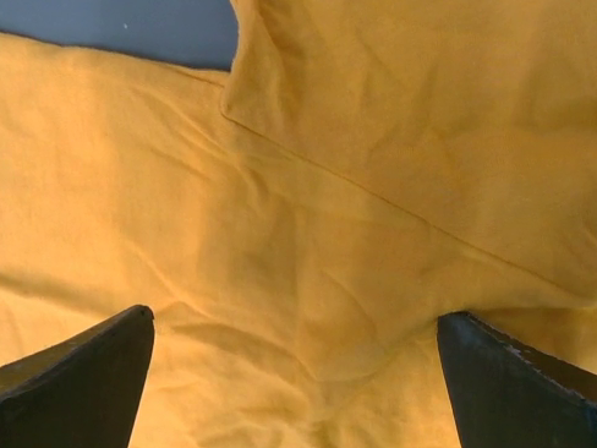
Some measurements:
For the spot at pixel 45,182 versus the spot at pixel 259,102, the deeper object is the spot at pixel 45,182.
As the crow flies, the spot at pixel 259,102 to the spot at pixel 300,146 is 1.7cm.
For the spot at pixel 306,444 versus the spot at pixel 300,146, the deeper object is the spot at pixel 306,444.
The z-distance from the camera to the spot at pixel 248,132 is 14.5cm.
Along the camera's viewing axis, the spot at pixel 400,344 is 15.4cm out.
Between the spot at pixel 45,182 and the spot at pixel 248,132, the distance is 8.6cm.
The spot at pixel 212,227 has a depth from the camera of 16.1cm.
